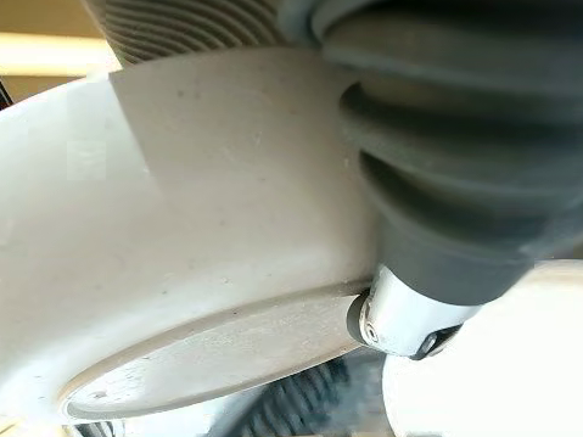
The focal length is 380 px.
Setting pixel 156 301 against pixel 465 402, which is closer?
pixel 156 301

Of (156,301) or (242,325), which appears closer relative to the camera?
(156,301)

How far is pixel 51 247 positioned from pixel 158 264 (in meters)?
0.020

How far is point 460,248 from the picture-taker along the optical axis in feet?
0.237

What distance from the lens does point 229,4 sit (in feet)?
0.239

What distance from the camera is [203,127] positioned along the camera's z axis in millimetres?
72

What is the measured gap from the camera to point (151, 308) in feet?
0.247

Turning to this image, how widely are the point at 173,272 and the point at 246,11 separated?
0.050m

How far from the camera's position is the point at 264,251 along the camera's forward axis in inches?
3.04

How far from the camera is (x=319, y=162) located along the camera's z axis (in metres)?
0.078

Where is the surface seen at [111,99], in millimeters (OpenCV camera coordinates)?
(-32, -21, 69)

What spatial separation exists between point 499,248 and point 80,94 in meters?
0.080

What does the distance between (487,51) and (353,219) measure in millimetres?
38

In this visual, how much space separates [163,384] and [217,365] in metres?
0.028

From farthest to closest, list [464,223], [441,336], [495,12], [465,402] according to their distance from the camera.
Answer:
[465,402] > [441,336] > [464,223] > [495,12]

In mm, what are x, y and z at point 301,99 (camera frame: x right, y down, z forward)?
(2, -22, 76)

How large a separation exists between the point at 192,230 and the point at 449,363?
0.326m

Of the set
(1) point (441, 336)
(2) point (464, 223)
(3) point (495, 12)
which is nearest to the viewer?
(3) point (495, 12)

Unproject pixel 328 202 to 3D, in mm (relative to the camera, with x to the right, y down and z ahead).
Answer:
(7, -3, 79)

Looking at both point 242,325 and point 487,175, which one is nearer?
point 487,175

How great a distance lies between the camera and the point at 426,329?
0.101 meters

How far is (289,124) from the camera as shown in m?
0.075

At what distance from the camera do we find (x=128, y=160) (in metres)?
0.070
